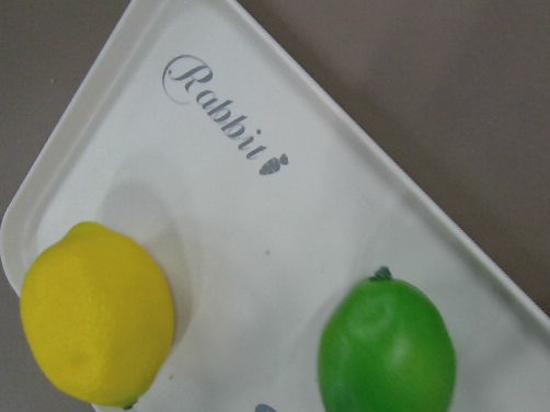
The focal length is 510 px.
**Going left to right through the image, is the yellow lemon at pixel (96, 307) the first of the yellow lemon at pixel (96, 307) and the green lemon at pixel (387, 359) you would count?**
yes

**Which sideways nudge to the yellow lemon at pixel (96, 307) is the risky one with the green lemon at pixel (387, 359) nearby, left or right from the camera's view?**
right

